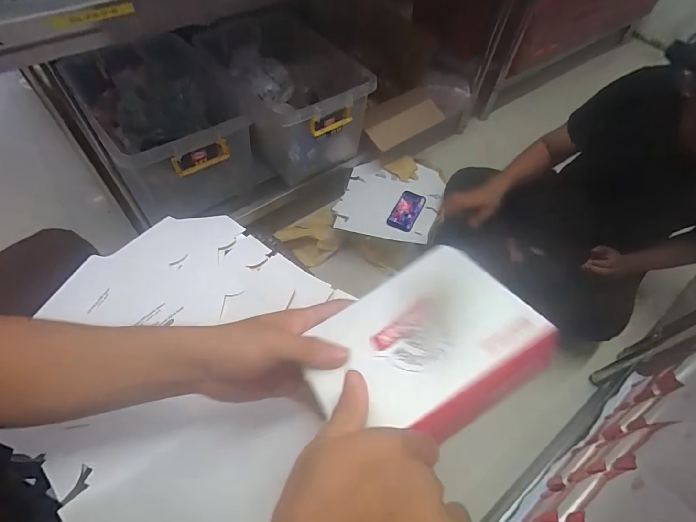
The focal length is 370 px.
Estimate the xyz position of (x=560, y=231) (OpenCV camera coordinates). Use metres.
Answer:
(0.645, -0.089, 1.113)

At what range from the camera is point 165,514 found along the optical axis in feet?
1.223

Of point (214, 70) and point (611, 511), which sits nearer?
point (611, 511)

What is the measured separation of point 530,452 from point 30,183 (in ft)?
6.332

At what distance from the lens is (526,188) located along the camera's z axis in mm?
1097

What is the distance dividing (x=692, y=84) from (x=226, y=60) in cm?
113.5

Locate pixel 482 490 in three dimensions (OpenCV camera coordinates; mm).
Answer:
(336, 573, 914)

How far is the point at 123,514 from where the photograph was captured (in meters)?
0.369

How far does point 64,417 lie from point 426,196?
1.105 metres

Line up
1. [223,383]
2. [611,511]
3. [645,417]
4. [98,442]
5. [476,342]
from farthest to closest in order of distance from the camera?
[645,417] → [611,511] → [98,442] → [223,383] → [476,342]

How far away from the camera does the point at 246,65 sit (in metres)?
0.991

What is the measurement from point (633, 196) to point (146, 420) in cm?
116.1

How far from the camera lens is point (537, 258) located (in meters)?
1.204

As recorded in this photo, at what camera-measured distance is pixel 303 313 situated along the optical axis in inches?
13.46

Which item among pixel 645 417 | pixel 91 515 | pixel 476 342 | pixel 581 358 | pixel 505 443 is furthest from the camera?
pixel 581 358

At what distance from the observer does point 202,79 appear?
39.62 inches

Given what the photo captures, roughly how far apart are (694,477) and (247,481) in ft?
1.916

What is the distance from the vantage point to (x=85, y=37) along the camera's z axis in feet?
1.717

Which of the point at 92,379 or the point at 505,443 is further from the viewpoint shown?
the point at 505,443

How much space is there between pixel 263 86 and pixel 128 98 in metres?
0.345

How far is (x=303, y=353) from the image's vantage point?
29.6cm

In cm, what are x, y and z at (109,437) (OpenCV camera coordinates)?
(-26.7, 19.7, 40.9)

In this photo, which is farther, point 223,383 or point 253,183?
point 253,183
